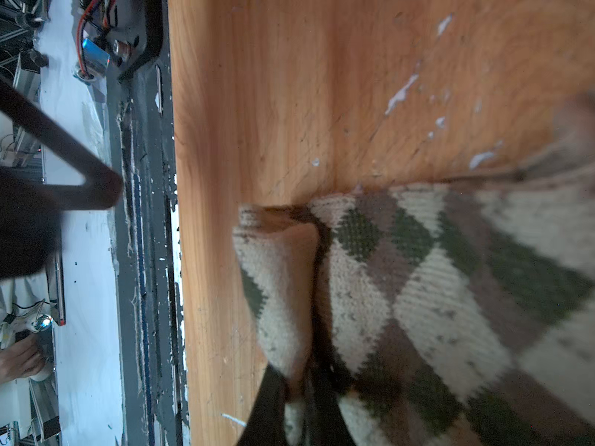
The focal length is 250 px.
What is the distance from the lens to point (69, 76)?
323mm

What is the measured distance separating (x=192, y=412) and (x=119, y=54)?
0.831ft

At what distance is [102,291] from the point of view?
277mm

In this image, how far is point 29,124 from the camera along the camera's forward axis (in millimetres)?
102

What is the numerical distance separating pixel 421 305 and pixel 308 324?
3.4 centimetres

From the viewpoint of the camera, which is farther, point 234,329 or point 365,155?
point 234,329

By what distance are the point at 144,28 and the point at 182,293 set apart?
6.87 inches

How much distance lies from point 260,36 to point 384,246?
102mm

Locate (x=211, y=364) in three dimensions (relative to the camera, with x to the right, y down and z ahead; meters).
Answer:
(-0.051, 0.078, 0.149)

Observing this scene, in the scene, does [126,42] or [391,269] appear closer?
[391,269]

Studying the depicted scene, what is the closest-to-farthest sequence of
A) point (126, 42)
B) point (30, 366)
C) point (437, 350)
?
1. point (437, 350)
2. point (126, 42)
3. point (30, 366)

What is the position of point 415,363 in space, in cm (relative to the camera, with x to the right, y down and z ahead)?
(3.2, 3.5, 6.9)

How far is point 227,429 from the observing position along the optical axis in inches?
5.59

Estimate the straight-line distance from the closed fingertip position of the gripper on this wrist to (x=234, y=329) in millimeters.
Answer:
50

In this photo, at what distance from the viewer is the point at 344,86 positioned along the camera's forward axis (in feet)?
0.286

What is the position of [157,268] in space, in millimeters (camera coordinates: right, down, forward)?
(-109, 33, 194)

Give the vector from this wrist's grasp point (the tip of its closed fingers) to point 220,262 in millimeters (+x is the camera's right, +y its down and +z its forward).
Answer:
(-40, -28, 42)

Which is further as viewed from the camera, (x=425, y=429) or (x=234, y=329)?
(x=234, y=329)

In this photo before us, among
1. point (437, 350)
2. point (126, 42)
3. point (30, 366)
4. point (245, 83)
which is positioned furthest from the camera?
point (30, 366)

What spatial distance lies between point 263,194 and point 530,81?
0.303 ft

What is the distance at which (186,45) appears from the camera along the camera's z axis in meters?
0.147

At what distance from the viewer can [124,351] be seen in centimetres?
23.9

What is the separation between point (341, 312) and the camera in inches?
3.20

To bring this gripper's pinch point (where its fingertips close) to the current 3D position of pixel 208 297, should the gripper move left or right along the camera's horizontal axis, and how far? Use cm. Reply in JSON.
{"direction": "left", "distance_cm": 5.0}

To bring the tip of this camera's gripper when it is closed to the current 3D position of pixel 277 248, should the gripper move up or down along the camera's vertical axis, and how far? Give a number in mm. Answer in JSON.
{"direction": "up", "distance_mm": 41}

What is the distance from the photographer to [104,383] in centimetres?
28.9

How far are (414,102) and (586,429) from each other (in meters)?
0.078
